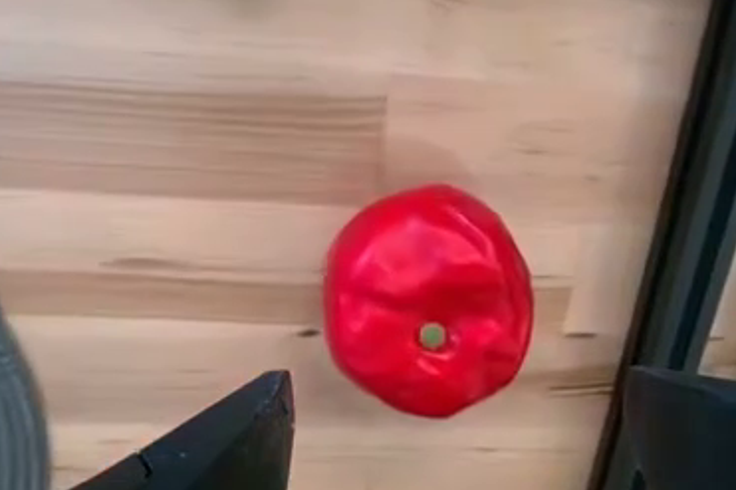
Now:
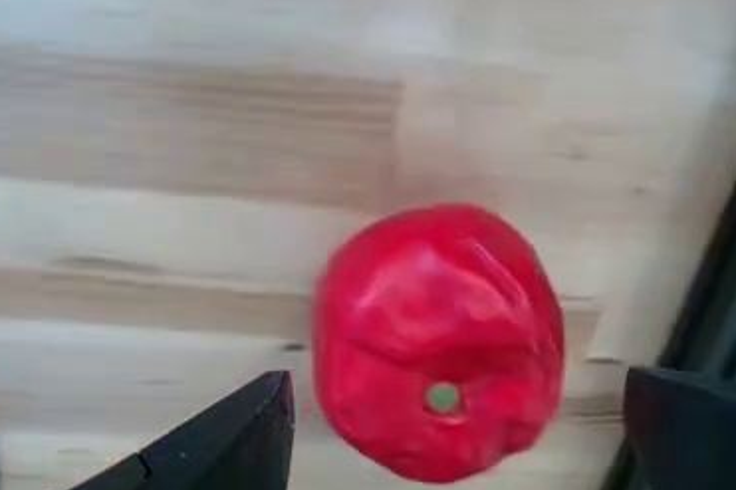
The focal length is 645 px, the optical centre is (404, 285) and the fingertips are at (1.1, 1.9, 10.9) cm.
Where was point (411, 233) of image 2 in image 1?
[399, 207]
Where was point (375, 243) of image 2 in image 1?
[370, 218]
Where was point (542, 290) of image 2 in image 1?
[509, 243]
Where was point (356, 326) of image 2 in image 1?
[357, 278]
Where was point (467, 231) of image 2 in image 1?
[444, 200]
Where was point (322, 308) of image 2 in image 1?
[331, 270]
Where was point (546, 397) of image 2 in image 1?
[518, 333]
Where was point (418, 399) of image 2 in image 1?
[411, 337]
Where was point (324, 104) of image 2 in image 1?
[325, 118]
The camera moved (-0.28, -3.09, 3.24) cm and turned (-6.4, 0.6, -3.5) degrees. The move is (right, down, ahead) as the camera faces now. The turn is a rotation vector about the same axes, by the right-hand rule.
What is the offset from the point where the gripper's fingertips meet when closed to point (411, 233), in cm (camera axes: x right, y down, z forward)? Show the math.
In image 1: (399, 207)
Lens distortion: small
Corrected for the turn = (399, 207) rotated by (6.4, -0.6, 3.5) degrees = (399, 132)
Shift in y = 132 − 233 = -101 px
Pixels from centre = 132 − 285 = -153 px
Depth = (focal length × move down − pixels from centre × move ahead) / shift = (645 × (-3.09) − (-153) × 3.24) / (-101) = (-1993.05 − (-495.72)) / (-101) = -1497.33 / (-101) = 14.8 cm
Right of the camera = (x − centre x) × depth / focal length = (411 − 404) × 14.8 / 645 = 0.2 cm
Down from the camera = (y − centre y) × depth / focal length = (233 − 285) × 14.8 / 645 = -1.2 cm
Offset = (right, down, depth) − fingertips = (0.2, -1.2, 14.8) − (1.1, 1.9, 10.9) = (-0.9, -3.1, 3.9) cm
Between the fingers? no
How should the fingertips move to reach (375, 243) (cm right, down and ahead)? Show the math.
In image 1: (370, 218)
Lens distortion: small
Corrected for the turn = (370, 218) rotated by (6.4, -0.6, 3.5) degrees = (369, 142)
Shift in y = 142 − 243 = -101 px
Pixels from centre = 142 − 285 = -143 px
Depth = (focal length × move down − pixels from centre × move ahead) / shift = (645 × (-3.09) − (-143) × 3.24) / (-101) = (-1993.05 − (-463.32)) / (-101) = -1529.73 / (-101) = 15.1 cm
Right of the camera = (x − centre x) × depth / focal length = (375 − 404) × 15.1 / 645 = -0.7 cm
Down from the camera = (y − centre y) × depth / focal length = (243 − 285) × 15.1 / 645 = -1.0 cm
Offset = (right, down, depth) − fingertips = (-0.7, -1.0, 15.1) − (1.1, 1.9, 10.9) = (-1.8, -2.9, 4.2) cm
Between the fingers? no
